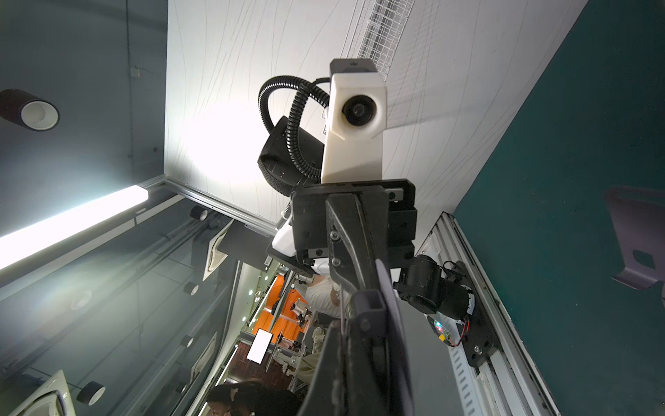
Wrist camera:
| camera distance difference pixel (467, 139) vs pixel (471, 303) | 0.178 m |
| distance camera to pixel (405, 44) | 0.563 m |
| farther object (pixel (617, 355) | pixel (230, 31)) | Pixel (230, 31) |
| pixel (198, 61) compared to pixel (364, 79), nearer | Pixel (364, 79) |
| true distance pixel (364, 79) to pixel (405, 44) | 0.530 m |
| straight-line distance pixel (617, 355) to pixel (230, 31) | 0.905 m |
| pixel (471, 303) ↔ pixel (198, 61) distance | 0.903 m |
